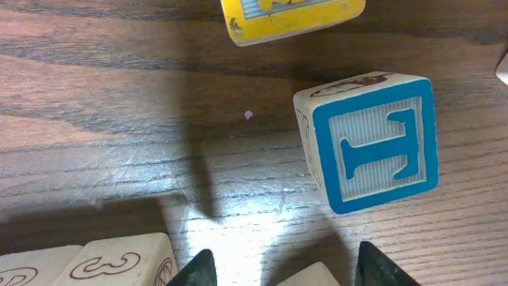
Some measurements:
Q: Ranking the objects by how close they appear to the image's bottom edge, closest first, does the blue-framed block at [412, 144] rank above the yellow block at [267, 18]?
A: yes
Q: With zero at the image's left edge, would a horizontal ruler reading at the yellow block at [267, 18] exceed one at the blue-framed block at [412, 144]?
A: no
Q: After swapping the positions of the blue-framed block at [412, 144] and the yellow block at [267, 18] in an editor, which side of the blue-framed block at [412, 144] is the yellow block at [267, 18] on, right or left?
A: right
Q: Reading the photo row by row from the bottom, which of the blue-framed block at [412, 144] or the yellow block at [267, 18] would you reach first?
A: the blue-framed block
